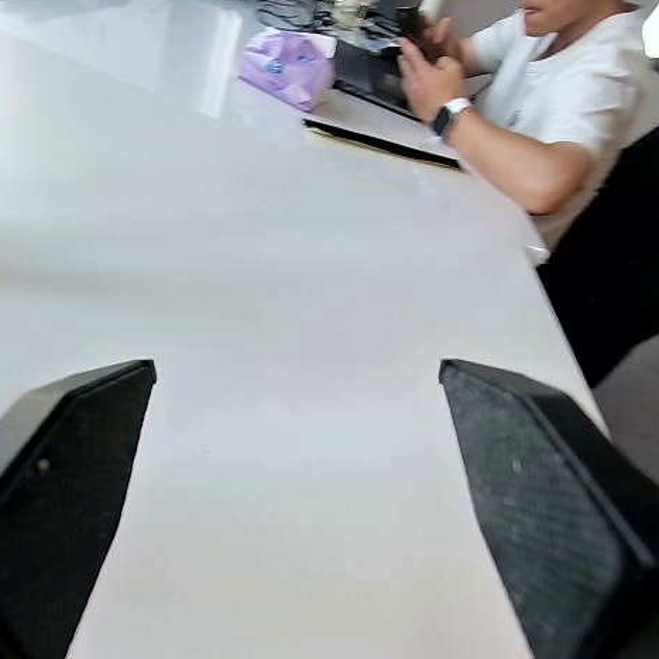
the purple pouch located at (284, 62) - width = 11.4 cm
